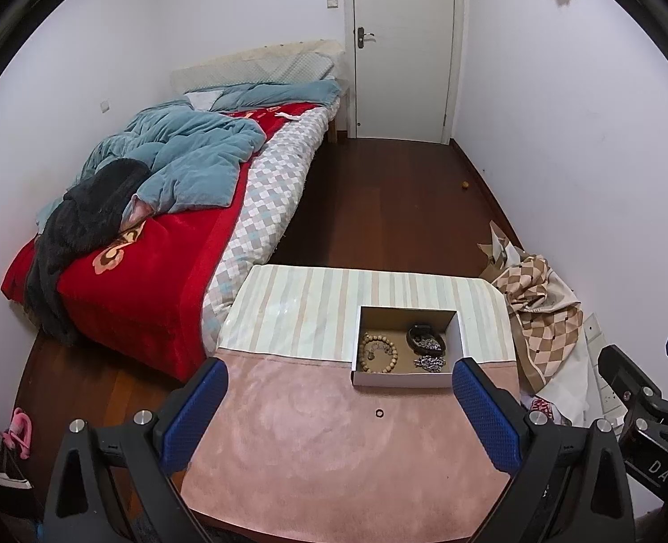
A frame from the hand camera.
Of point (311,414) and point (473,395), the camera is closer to point (473,395).
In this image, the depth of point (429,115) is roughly 2029 mm.
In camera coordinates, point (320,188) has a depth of 1697 mm.
